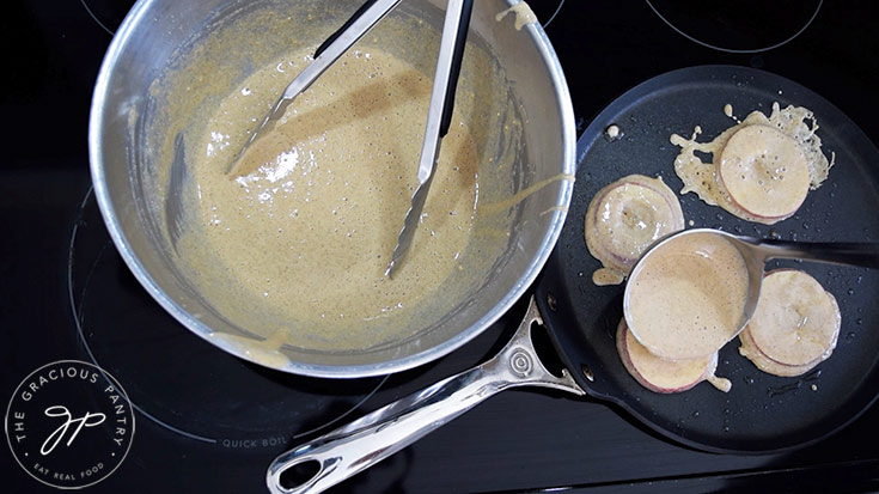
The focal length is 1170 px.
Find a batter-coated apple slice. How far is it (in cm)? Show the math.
Pixel: (764, 172)
Opposite edges: (734, 133), (794, 212)
Size in the image = √((794 − 734)² + (212 − 133)²) = 99 px
Actual size ≈ 6.3 cm
Depth = focal length × actual size / size in the image = 1170 × 6.3 / 99 = 74.5 cm
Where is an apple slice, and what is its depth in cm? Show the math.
Pixel: (664, 367)
Opposite edges: (617, 351), (728, 389)
Size in the image = √((728 − 617)² + (389 − 351)²) = 117 px
Actual size ≈ 7.1 cm
Depth = focal length × actual size / size in the image = 1170 × 7.1 / 117 = 71.0 cm
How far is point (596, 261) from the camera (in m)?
0.718
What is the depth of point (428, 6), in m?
0.643
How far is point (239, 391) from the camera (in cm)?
66.6
